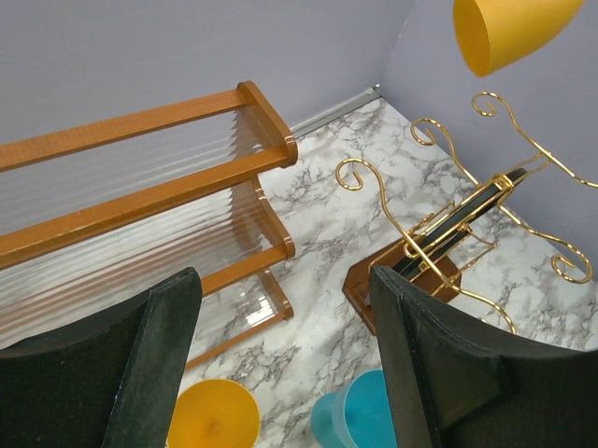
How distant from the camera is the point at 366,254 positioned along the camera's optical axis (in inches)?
25.93

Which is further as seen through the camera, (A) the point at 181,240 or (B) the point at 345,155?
(B) the point at 345,155

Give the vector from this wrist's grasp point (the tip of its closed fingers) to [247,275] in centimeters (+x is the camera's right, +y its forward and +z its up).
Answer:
(-5.8, 28.1, -3.7)

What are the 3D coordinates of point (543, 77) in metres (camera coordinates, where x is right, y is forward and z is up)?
(0.439, 0.660, 0.275)

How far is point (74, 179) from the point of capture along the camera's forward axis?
1.082 ft

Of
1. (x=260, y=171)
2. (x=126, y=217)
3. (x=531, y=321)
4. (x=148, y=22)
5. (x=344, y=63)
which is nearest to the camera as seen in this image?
(x=126, y=217)

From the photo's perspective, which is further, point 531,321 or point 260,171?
point 531,321

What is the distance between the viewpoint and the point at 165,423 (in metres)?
0.11

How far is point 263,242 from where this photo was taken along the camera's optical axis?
498 millimetres

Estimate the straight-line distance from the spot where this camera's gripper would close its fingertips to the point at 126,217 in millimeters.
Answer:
196

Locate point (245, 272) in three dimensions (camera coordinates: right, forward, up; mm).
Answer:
(-67, 428, -50)

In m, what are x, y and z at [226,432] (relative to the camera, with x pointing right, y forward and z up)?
(-0.081, 0.388, -0.218)

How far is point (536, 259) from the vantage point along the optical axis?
28.74 inches

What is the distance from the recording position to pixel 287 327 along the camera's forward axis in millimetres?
564

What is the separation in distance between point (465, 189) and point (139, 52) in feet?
2.19

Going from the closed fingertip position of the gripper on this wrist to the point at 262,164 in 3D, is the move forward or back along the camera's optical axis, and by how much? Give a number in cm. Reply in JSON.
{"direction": "forward", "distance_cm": 18.9}

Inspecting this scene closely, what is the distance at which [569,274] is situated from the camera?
72.9 cm

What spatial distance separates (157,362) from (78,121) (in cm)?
45.8

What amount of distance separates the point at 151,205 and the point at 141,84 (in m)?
0.26

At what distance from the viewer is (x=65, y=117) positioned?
438 mm

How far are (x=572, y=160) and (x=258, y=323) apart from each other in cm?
65.8

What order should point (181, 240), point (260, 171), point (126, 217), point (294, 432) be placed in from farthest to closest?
point (181, 240), point (294, 432), point (260, 171), point (126, 217)

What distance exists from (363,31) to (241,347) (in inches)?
24.74

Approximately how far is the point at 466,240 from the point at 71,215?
0.67 meters

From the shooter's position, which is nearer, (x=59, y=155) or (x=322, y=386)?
(x=59, y=155)

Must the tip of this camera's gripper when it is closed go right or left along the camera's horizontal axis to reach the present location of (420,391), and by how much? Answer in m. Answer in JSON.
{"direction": "right", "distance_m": 0.036}

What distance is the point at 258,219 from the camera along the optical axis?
0.48 m
